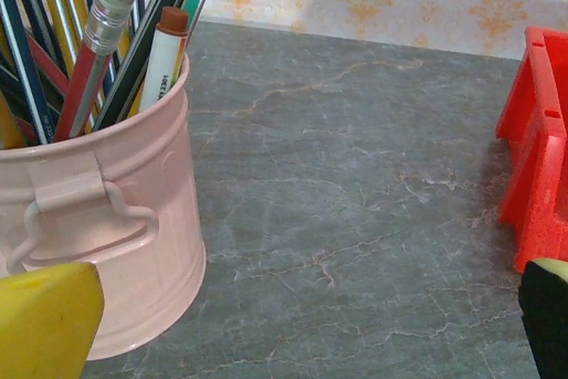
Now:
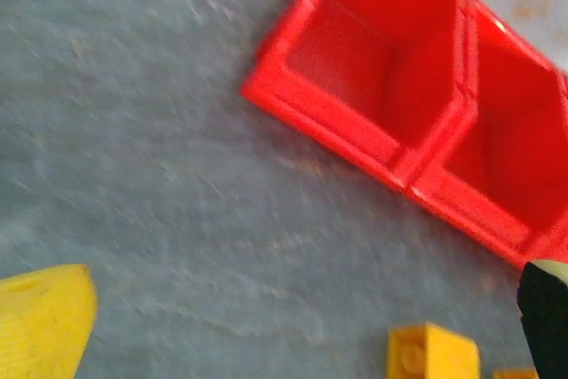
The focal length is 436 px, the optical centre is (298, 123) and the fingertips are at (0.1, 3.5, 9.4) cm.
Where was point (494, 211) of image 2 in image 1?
out of view
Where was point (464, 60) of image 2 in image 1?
out of view
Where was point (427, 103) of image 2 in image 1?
out of view
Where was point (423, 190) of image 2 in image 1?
out of view
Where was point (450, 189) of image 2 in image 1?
out of view
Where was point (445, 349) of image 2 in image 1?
out of view
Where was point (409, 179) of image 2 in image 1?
out of view
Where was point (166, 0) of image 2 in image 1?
[384, 192]
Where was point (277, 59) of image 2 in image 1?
[546, 213]
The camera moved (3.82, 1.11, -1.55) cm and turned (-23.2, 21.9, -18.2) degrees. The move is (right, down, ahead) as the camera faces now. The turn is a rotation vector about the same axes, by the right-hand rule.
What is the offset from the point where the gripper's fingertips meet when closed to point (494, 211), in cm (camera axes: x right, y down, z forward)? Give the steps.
In image 1: out of view, so can't triangulate
Estimated depth ≈ 29.8 cm
Right of the camera = (x - centre x) · depth / focal length = (494 - 298) · 29.8 / 436 = 13.4 cm
Down from the camera = (y - centre y) · depth / focal length = (211 - 123) · 29.8 / 436 = 6.0 cm
From the fingertips = (right, down, depth) - fingertips = (13.4, 6.0, 29.8) - (0.1, 3.5, 9.4) = (13.3, 2.5, 20.4) cm
Would the fingertips close on that exact spot? no
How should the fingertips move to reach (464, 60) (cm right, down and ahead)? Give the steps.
In image 1: out of view, so can't triangulate
Estimated depth ≈ 30.1 cm
Right of the camera = (x - centre x) · depth / focal length = (464 - 298) · 30.1 / 436 = 11.5 cm
Down from the camera = (y - centre y) · depth / focal length = (60 - 123) · 30.1 / 436 = -4.3 cm
From the fingertips = (right, down, depth) - fingertips = (11.5, -4.3, 30.1) - (0.1, 3.5, 9.4) = (11.4, -7.8, 20.7) cm
Would the fingertips close on that exact spot? no
